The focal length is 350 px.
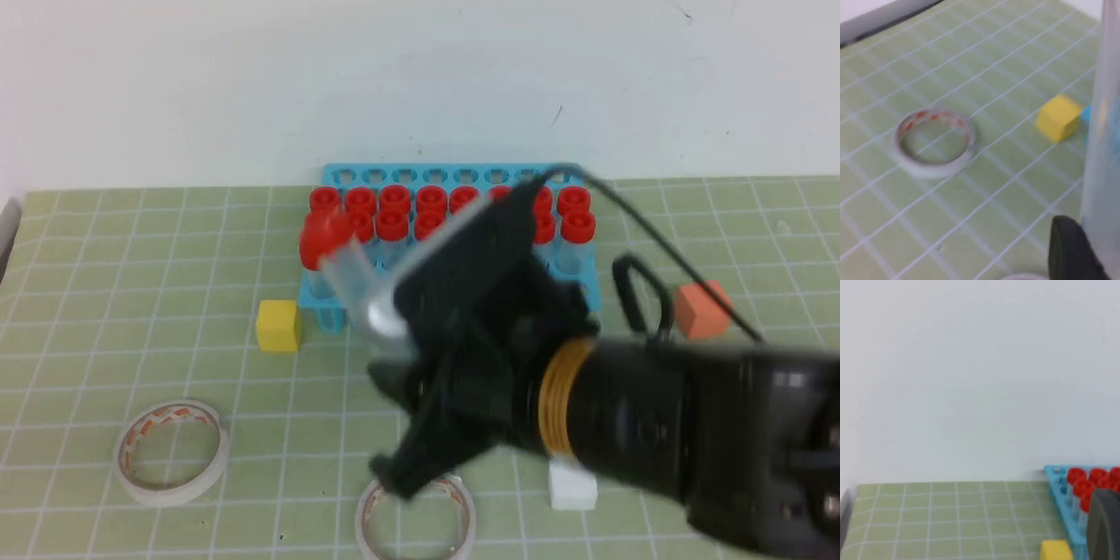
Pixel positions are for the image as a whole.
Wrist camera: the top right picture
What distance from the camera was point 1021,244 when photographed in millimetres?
358

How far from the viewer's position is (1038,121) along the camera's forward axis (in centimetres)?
44.9

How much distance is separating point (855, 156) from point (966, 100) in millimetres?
160

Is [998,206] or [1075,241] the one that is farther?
[998,206]

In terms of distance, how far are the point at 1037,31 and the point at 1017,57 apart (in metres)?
0.073

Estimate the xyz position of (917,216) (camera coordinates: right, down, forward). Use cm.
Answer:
(-6.6, 8.1, 36.9)

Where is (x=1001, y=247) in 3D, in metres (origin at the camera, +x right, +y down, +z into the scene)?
(0.021, 0.108, 0.354)

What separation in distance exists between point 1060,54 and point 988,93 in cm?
14.2

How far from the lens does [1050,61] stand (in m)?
0.532

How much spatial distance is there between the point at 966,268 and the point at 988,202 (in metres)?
0.074

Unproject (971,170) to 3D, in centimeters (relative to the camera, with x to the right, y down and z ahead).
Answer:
(-1.1, 3.6, 40.8)

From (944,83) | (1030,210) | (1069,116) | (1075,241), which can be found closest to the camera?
(1075,241)

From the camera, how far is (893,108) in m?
0.459

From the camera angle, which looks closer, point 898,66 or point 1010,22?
point 898,66

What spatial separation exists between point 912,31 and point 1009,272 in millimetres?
396

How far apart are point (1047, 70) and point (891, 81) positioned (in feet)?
0.737

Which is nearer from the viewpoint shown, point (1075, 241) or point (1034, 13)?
point (1075, 241)

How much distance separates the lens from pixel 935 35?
557mm

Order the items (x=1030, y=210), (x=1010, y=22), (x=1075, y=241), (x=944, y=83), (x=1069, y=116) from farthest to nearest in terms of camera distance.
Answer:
(x=1010, y=22) → (x=944, y=83) → (x=1069, y=116) → (x=1030, y=210) → (x=1075, y=241)

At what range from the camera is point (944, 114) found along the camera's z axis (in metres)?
0.453

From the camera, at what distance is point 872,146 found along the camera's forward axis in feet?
1.376

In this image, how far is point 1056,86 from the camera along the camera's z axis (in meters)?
0.501

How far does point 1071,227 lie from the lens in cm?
10.3
